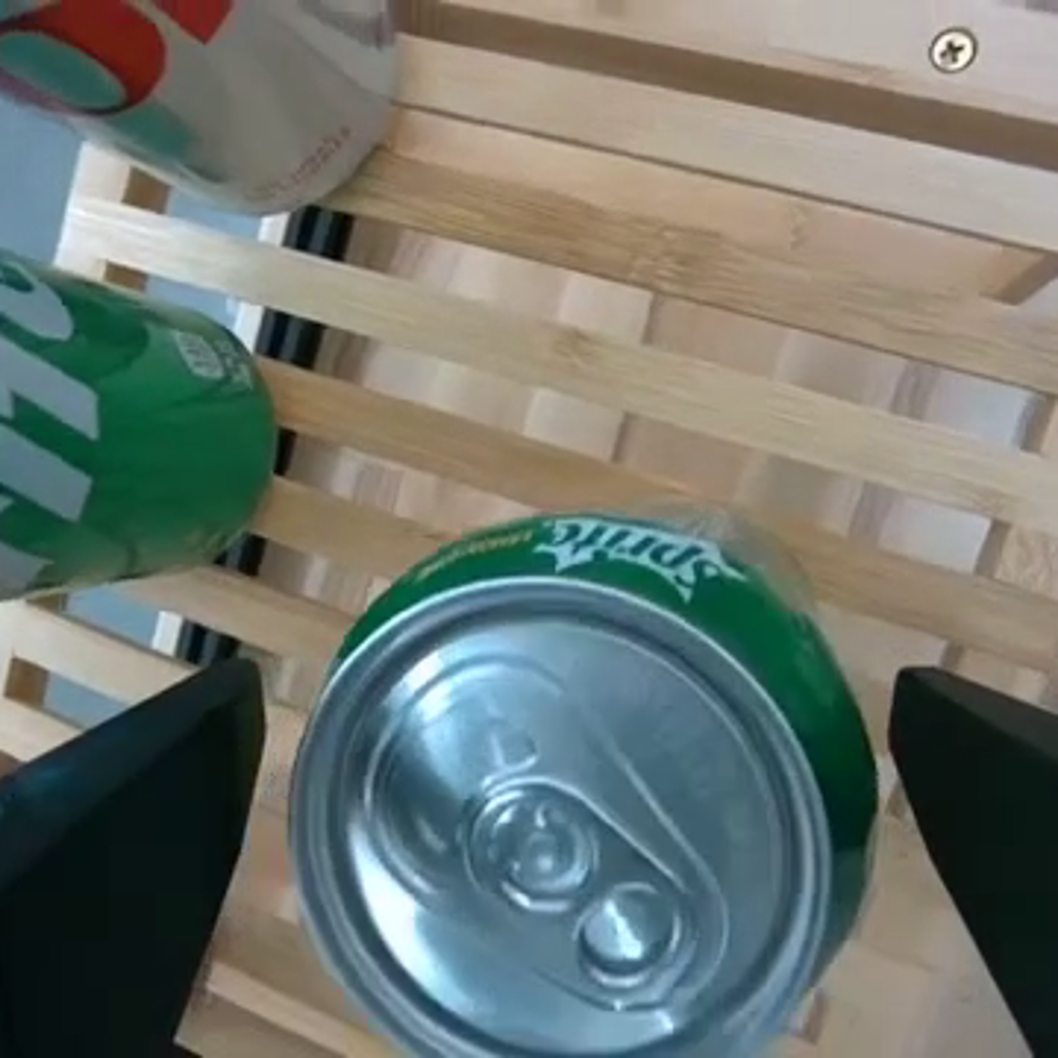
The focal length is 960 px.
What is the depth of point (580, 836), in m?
0.09
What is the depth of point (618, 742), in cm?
9.1
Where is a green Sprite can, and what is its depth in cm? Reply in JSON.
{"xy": [574, 777], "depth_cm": 9.1}
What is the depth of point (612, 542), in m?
0.10
